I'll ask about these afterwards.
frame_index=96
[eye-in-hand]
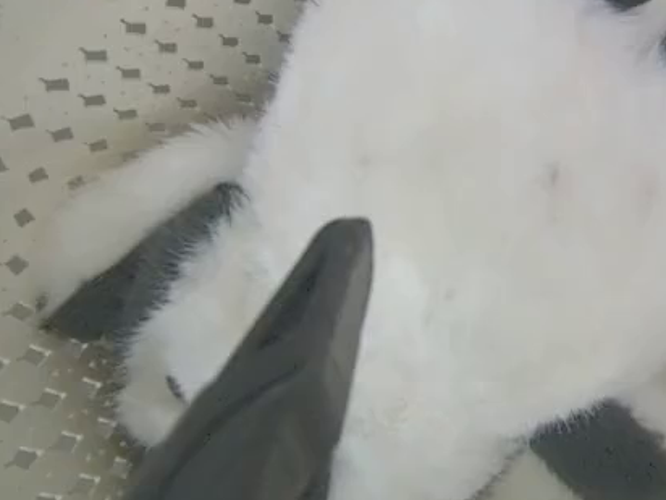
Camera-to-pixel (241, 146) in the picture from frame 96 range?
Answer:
Around 249 millimeters.
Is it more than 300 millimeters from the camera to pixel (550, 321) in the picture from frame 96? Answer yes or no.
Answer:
No.
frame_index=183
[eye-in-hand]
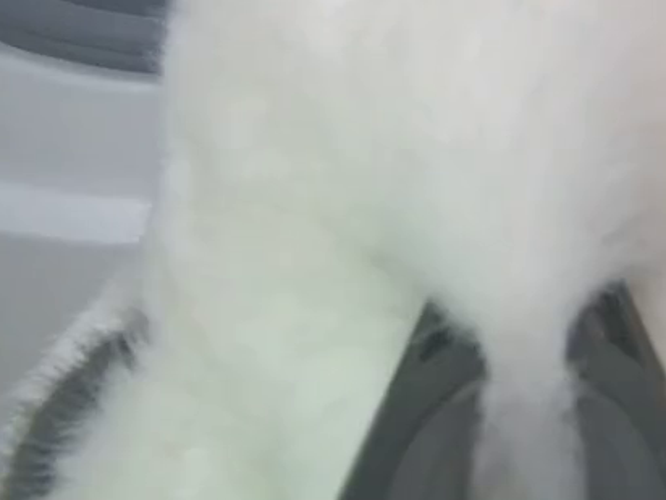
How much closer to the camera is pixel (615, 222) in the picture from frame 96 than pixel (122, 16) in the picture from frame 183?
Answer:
164 millimeters.
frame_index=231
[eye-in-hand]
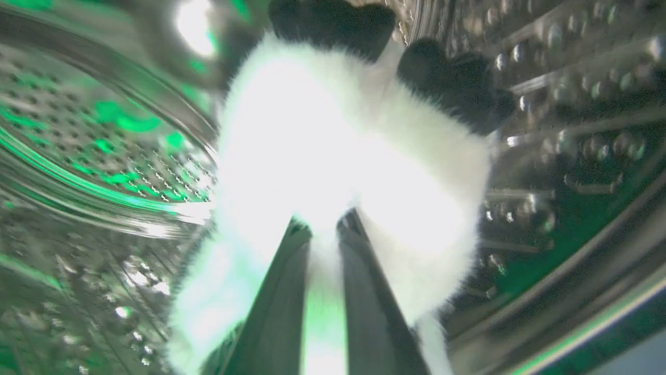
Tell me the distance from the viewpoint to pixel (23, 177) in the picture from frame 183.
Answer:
Around 391 millimeters.
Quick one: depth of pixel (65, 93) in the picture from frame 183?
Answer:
Around 365 millimeters.
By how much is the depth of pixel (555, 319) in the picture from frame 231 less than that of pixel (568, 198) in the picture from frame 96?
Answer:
84 millimeters.
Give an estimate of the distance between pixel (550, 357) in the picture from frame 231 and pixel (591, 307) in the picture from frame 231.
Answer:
Around 24 millimeters.
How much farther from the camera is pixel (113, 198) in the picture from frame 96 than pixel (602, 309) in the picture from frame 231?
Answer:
185 millimeters.
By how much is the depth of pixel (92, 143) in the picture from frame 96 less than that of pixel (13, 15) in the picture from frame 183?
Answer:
76 millimeters.
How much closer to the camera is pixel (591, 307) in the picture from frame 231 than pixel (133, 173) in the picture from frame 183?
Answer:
310 millimeters.
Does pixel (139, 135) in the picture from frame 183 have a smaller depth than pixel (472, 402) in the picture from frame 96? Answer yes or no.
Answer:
No.
